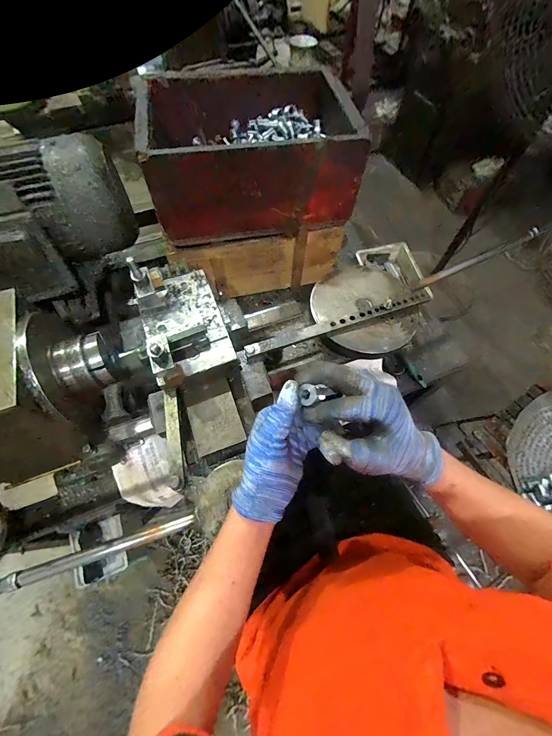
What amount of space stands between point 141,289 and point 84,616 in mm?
1228

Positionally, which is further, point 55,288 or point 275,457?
point 55,288

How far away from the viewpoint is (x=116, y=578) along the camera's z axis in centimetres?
108.2

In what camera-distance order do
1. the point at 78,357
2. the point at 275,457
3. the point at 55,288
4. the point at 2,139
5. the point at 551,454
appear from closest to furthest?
the point at 275,457 → the point at 78,357 → the point at 55,288 → the point at 551,454 → the point at 2,139

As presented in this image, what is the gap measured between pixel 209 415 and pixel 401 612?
0.299 meters

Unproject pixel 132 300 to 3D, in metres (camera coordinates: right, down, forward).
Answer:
(-0.209, -0.098, 0.442)

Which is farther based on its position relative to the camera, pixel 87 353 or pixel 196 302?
pixel 196 302

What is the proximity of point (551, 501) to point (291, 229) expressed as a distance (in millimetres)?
693

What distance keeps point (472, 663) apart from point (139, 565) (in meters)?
1.190

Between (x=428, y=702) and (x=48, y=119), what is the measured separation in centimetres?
141.9

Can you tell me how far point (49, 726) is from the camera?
3.092 ft

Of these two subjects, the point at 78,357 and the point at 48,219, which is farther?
the point at 48,219

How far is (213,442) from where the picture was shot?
412 mm

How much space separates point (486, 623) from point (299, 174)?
584 mm

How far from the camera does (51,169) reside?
486mm

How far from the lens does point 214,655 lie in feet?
0.836

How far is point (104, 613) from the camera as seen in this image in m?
1.041

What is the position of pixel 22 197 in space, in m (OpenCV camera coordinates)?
(-0.403, -0.271, 0.483)

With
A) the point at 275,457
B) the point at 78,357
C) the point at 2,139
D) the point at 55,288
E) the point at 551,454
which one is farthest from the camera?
the point at 2,139

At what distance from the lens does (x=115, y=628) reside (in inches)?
40.80

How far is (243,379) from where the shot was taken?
0.472m

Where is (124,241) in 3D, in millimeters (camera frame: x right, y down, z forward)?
(-289, -241, 579)

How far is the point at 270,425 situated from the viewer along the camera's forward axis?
0.278 m
